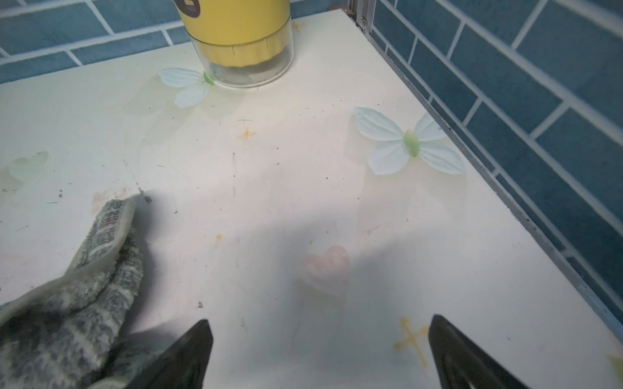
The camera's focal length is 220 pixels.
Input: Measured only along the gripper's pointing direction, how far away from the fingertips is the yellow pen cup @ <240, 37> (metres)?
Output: Approx. 0.179 metres.
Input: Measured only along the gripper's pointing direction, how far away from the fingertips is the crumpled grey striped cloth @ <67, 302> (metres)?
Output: Approx. 0.021 metres.
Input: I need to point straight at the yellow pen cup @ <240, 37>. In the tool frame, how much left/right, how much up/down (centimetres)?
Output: Go 6.8 centimetres left and 12.2 centimetres up.
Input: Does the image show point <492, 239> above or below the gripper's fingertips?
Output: In the image, point <492, 239> is above the gripper's fingertips.
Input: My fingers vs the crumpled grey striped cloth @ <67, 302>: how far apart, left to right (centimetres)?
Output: 13.7 centimetres left, more or less.
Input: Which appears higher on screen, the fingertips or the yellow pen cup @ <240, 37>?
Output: The yellow pen cup @ <240, 37> is higher in the picture.
